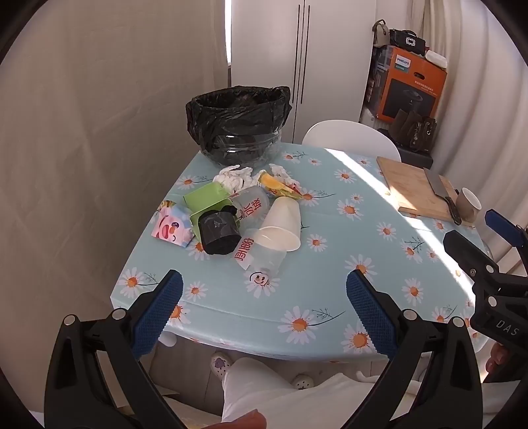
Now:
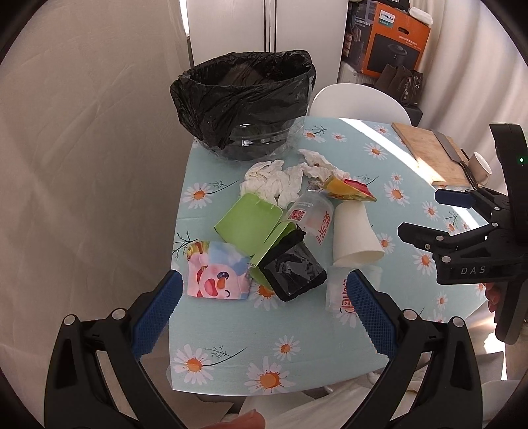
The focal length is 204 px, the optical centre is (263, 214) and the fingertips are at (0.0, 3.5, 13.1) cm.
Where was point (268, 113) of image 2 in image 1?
[236, 129]
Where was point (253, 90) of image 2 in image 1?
[226, 112]
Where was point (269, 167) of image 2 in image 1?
[239, 170]
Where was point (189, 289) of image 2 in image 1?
[153, 231]
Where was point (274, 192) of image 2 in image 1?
[234, 186]
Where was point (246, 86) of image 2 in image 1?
[223, 109]
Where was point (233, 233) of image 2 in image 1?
[193, 203]
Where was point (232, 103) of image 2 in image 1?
[213, 119]
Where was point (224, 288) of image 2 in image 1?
[173, 234]
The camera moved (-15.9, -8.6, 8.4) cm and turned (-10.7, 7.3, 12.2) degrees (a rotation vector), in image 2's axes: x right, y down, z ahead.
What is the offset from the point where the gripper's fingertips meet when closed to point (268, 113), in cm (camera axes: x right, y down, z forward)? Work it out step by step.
In image 1: (236, 129)
Lens distortion: too large to triangulate
Depth by eye ≈ 27.5 cm
Right of the camera ≈ 0.7 cm
Down from the camera ≈ -15.0 cm
From the fingertips = (right, down, depth) − fingertips = (0.7, -15.0, 27.5) − (0.0, 3.5, 13.1) = (0.7, -18.5, 14.4) cm
Between the fingers? no
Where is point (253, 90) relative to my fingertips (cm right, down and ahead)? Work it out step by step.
In image 1: (226, 112)
Lens distortion: too large to triangulate
Depth by eye ≈ 23.6 cm
Right of the camera ≈ -1.4 cm
Down from the camera ≈ -16.6 cm
From the fingertips = (right, down, depth) − fingertips = (-1.4, -16.6, 23.6) − (0.0, 3.5, 13.1) = (-1.4, -20.1, 10.5) cm
Between the fingers? no
